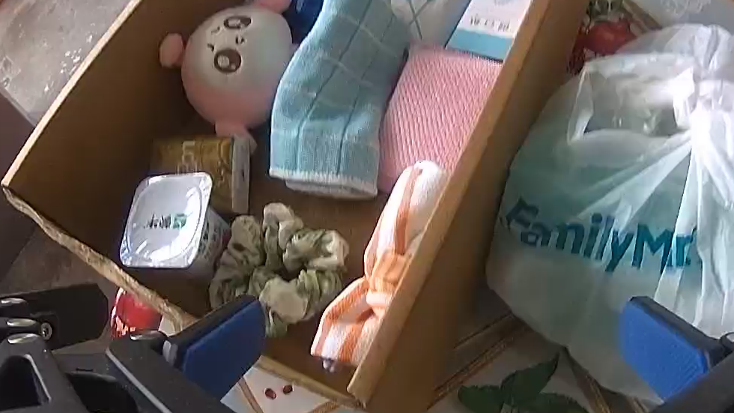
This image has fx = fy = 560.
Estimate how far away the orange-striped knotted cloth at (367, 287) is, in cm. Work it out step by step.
True span: about 12.7 cm
Endpoints: (332, 360), (428, 161)
Span in pixels = sqrt((428 - 332)^2 + (360 - 161)^2) = 221 px
Depth = focal length * true span / span in pixels = 560 * 12.7 / 221 = 32.2 cm
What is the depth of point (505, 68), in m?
0.281
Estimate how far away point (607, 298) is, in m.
0.273
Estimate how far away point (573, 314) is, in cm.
28.5
